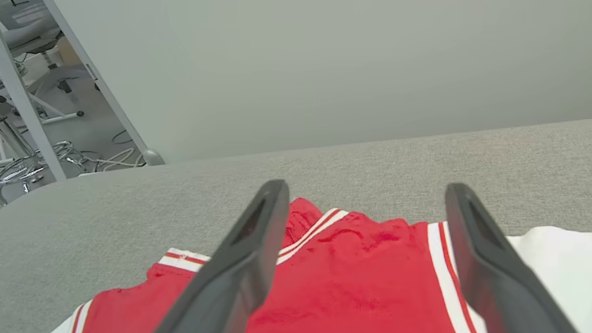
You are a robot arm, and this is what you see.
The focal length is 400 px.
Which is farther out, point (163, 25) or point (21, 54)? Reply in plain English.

Point (21, 54) is the farther one.

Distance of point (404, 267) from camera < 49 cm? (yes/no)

Yes.

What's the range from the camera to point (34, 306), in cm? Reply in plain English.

It's roughly 38.6 cm from the lens.

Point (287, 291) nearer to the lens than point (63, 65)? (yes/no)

Yes.

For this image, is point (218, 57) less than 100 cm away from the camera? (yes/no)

Yes.

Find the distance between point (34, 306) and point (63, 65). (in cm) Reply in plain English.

Just about 284.5 cm.

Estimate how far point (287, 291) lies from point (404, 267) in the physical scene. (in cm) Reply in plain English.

That's roughly 7.7 cm.

